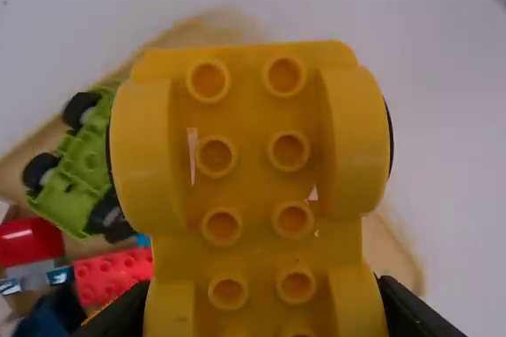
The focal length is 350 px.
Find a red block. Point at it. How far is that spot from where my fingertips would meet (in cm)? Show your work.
Where the fingertips would meet: at (266, 297), depth ~ 9.5 cm
Red block: at (25, 241), depth ~ 22.0 cm
Forward = object depth - fingertip depth = 22.0 - 9.5 = 12.5 cm
Right of the fingertips ~ -15.5 cm
Down from the fingertips ~ 1.0 cm
Straight-line distance = sqrt(forward**2 + right**2 + down**2) = sqrt(12.5**2 + (-15.5)**2 + 1.0**2) = 19.9 cm
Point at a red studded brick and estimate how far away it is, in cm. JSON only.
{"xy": [113, 275], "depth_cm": 23.3}
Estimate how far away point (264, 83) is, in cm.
7.2
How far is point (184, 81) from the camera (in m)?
0.073
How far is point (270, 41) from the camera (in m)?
0.259
